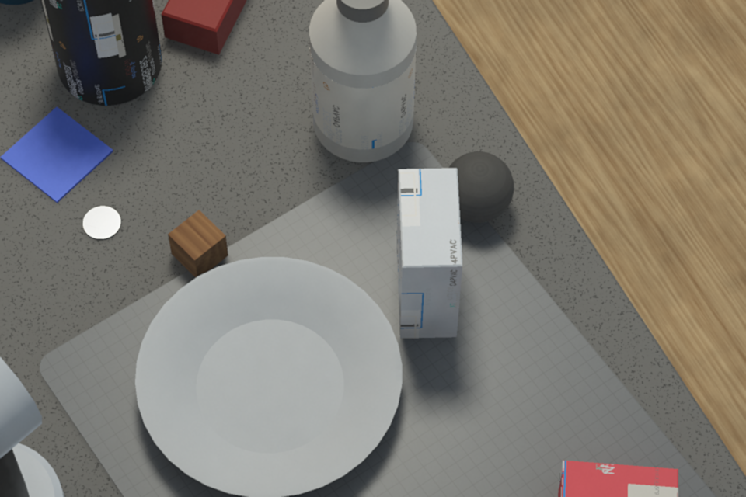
Prompt: Is the tile located at column 57, row 154 at less than 300 cm from the camera?
Response: Yep

Prompt: which is deeper the block located at column 198, row 244 or pixel column 591, row 50
Response: Pixel column 591, row 50

Prompt: Is the ball located at column 482, row 186 nearer than 270 cm to the camera or not?
Response: Yep

Prompt: If you measured from the camera, how much farther would pixel column 457, row 17 be than pixel column 285, row 263? Measure in centimetres.
Response: Roughly 113.8 cm

Prompt: For the log: distance between the tile located at column 57, row 154 and the ball located at column 482, row 186? Measure in centimetres.
Response: Roughly 26.6 cm

